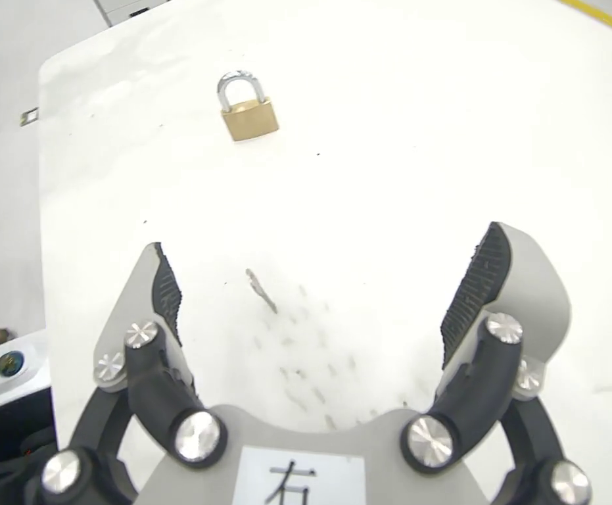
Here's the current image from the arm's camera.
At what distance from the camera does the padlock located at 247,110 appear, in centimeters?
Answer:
26.3cm.
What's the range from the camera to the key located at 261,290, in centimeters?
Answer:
21.4cm.
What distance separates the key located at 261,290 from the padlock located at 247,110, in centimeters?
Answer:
15.9cm.
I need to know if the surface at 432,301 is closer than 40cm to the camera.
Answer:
Yes.
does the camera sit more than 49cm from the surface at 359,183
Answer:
No.
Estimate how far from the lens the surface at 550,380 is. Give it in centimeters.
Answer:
17.4cm.
